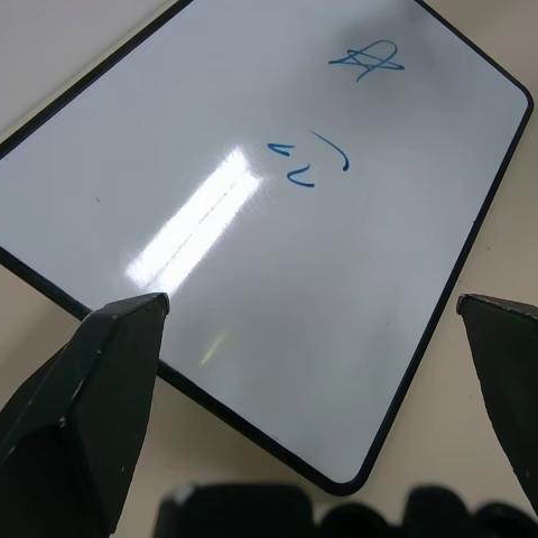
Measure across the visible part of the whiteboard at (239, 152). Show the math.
Physical size: about 19.5 cm
Opposite edges: (107, 59), (445, 298)
Apparent size = sqrt((445 - 107)^2 + (298 - 59)^2) = 414 px
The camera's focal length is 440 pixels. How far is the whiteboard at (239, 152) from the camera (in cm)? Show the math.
Depth = focal length * physical size / apparent size = 440 * 19.5 / 414 = 20.7 cm
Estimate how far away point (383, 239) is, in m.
0.22
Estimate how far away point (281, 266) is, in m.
0.20
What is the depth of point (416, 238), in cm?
23.0
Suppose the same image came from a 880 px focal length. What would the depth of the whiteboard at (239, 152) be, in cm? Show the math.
Depth = focal length * physical size / apparent size = 880 * 19.5 / 414 = 41.4 cm
